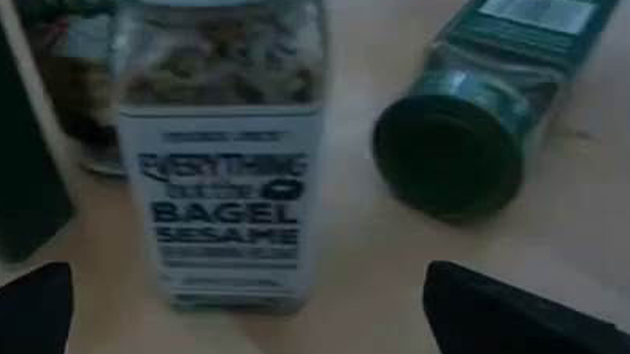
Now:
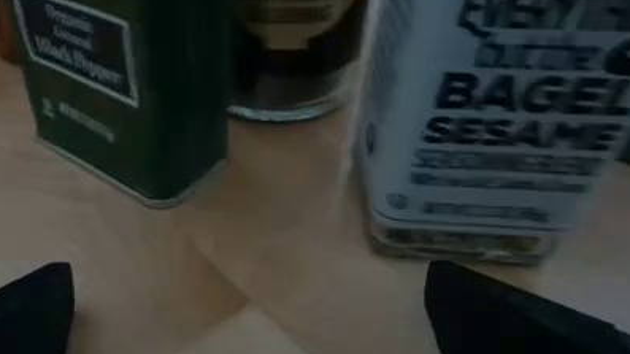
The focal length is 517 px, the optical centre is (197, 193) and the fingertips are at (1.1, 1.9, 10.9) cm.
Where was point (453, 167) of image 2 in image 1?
[190, 256]
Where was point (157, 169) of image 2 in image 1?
[6, 244]
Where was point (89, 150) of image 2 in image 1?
out of view
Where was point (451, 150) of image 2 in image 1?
[183, 246]
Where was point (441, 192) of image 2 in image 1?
[192, 271]
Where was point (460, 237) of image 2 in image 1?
[226, 297]
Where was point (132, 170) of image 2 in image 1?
out of view
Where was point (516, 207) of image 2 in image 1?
[252, 279]
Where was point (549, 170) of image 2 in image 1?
[263, 256]
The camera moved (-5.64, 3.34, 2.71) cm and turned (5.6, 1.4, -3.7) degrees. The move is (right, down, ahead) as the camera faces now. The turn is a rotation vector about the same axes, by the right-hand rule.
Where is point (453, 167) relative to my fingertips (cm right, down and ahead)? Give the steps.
Same point in image 1: (190, 256)
Lens distortion: small
With the camera's turn undone = (190, 256) rotated by (-5.6, -1.4, 3.7) degrees = (171, 307)
Shift in x = 171 - 453 = -282 px
Pixels from centre = 171 - 197 = -26 px
Depth = (focal length * move right - pixels from centre * move ahead) / shift = (517 * (-5.64) - (-26) * 2.71) / (-282) = (-2915.88 - (-70.46)) / (-282) = -2845.42 / (-282) = 10.1 cm
Right of the camera = (x - centre x) * depth / focal length = (453 - 197) * 10.1 / 517 = 5.0 cm
Down from the camera = (y - centre y) * depth / focal length = (167 - 193) * 10.1 / 517 = -0.5 cm
From the fingertips = (right, down, depth) - fingertips = (5.0, -0.5, 10.1) - (1.1, 1.9, 10.9) = (3.9, -2.4, -0.8) cm
Is that point where the fingertips would close? no
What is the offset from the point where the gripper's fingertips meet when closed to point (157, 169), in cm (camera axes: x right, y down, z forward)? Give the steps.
Same point in image 1: (6, 244)
Lens distortion: small
With the camera's turn undone = (6, 244) rotated by (-5.6, -1.4, 3.7) degrees = (-16, 283)
Shift in x = -16 - 157 = -173 px
Pixels from centre = -16 - 197 = -213 px
Depth = (focal length * move right - pixels from centre * move ahead) / shift = (517 * (-5.64) - (-213) * 2.71) / (-173) = (-2915.88 - (-577.23)) / (-173) = -2338.65 / (-173) = 13.5 cm
Right of the camera = (x - centre x) * depth / focal length = (157 - 197) * 13.5 / 517 = -1.0 cm
Down from the camera = (y - centre y) * depth / focal length = (169 - 193) * 13.5 / 517 = -0.6 cm
From the fingertips = (right, down, depth) - fingertips = (-1.0, -0.6, 13.5) - (1.1, 1.9, 10.9) = (-2.1, -2.5, 2.6) cm
Is that point where the fingertips would close? no
